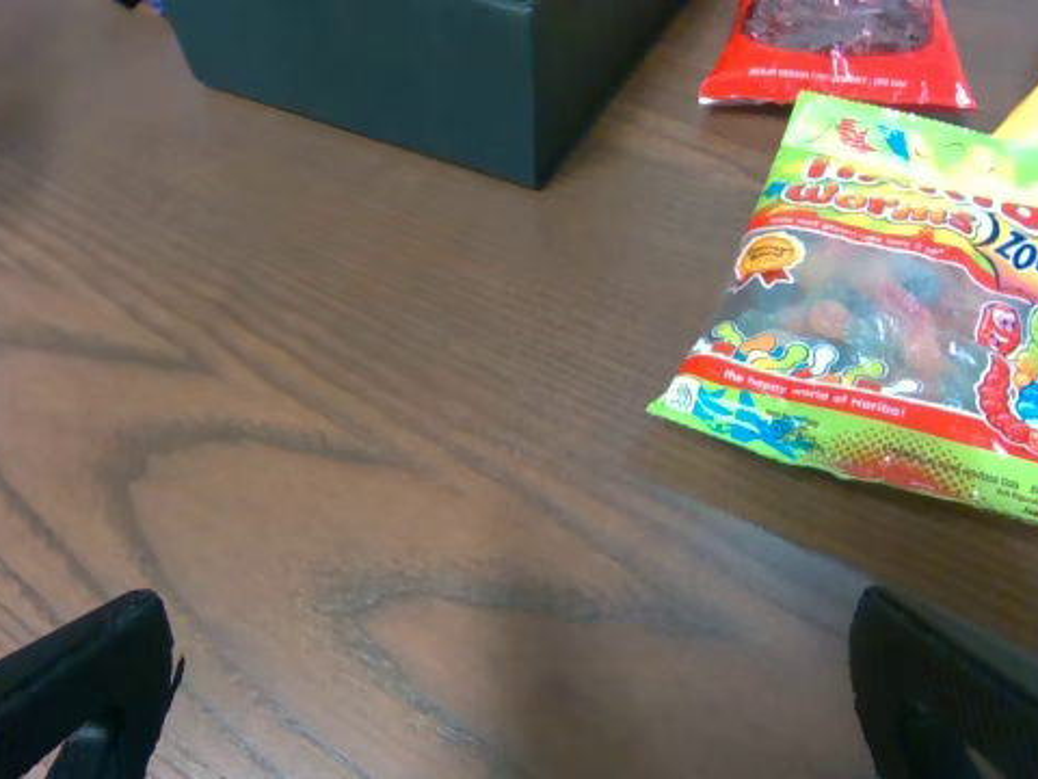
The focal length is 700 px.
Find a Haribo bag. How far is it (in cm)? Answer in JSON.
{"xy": [868, 50], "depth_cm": 30.1}
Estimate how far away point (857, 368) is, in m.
0.217
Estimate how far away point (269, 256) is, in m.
0.289
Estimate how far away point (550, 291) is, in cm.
26.9
